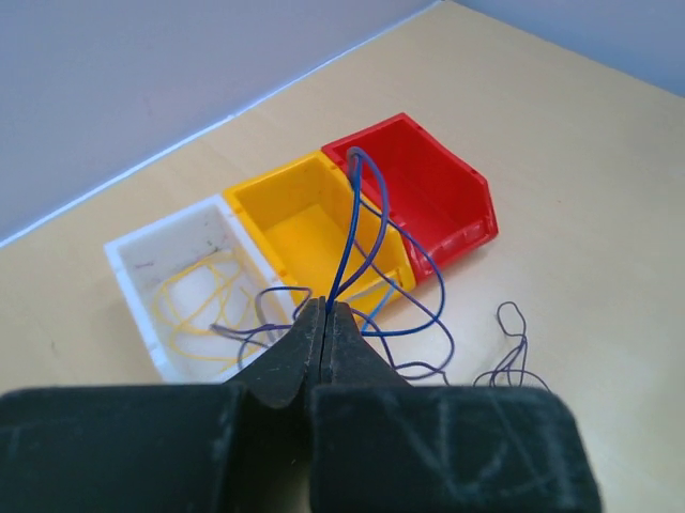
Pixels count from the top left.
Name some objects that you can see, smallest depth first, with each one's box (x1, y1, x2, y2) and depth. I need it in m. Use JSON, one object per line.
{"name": "dark thin cable", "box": [473, 301, 550, 391], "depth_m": 0.408}
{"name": "dark thin cable", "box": [210, 286, 313, 371], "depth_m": 0.417}
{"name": "white plastic bin", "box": [105, 195, 294, 383], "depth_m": 0.455}
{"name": "yellow plastic bin", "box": [223, 151, 415, 313], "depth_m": 0.508}
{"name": "red plastic bin", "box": [322, 113, 498, 283], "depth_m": 0.513}

